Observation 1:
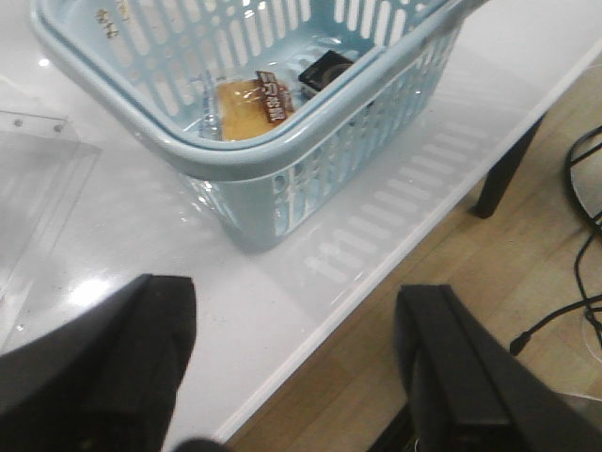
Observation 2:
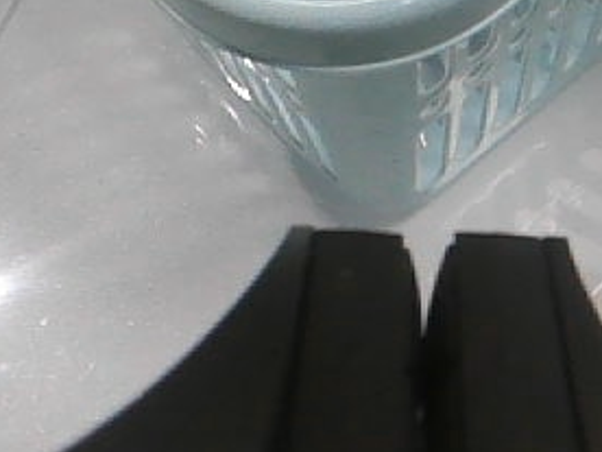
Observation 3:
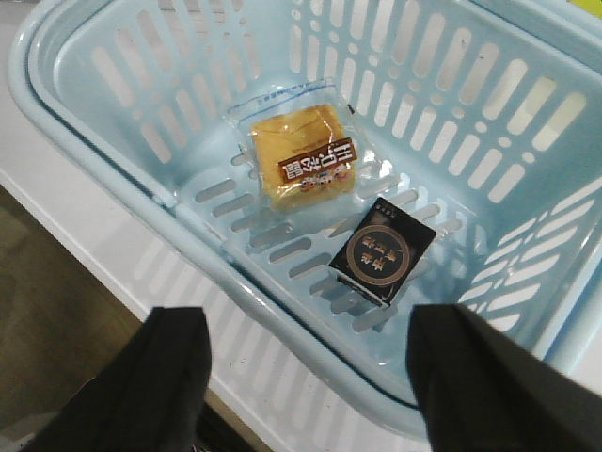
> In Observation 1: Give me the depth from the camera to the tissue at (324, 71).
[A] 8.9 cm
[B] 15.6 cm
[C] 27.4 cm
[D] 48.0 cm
D
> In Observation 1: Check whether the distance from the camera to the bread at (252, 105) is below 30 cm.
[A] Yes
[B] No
B
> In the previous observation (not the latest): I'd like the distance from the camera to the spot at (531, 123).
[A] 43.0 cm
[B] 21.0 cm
A
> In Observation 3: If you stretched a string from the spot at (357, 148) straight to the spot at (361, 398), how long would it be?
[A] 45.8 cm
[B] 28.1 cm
B
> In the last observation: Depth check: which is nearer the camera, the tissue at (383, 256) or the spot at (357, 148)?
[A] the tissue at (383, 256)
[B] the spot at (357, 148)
A
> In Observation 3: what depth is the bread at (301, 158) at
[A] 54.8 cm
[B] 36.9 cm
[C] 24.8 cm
B
